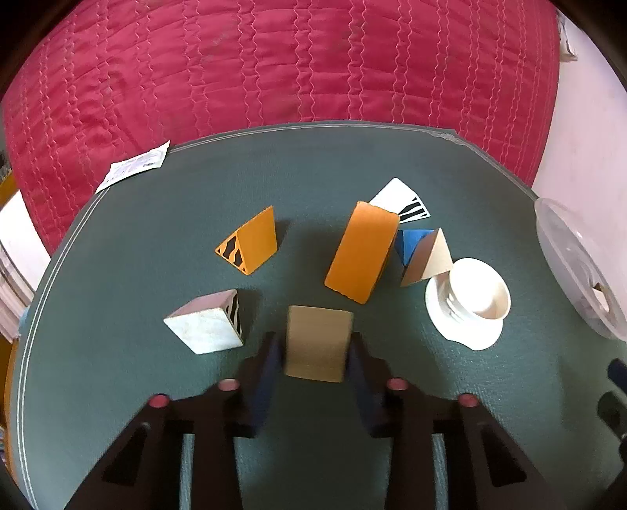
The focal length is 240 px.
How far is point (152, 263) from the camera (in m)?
0.169
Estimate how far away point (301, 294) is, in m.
0.151
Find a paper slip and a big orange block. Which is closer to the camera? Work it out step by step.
Paper slip: pixel (151, 160), depth ≈ 31.4 cm
Big orange block: pixel (357, 264), depth ≈ 14.6 cm
Compare the depths: 14.6 < 31.4
Closer: big orange block
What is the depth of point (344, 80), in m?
0.353
